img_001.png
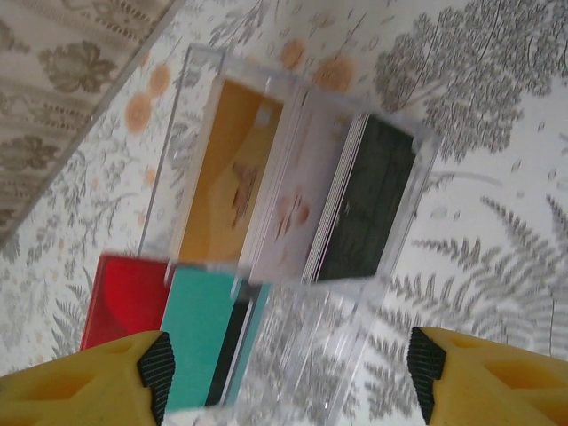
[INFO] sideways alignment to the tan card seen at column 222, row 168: 3.0 cm left
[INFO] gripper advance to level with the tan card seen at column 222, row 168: 8.4 cm
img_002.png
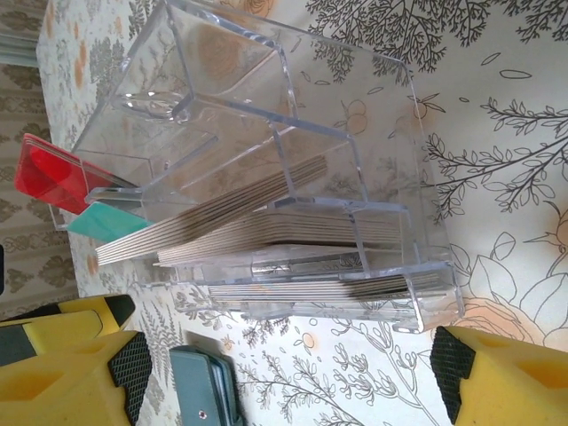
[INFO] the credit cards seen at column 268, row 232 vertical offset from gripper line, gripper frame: 2.5 cm up
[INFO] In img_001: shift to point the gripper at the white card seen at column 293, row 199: 0.3 cm right, 0.7 cm up
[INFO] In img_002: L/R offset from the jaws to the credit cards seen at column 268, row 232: 0.6 cm left
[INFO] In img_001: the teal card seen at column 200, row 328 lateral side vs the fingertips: left
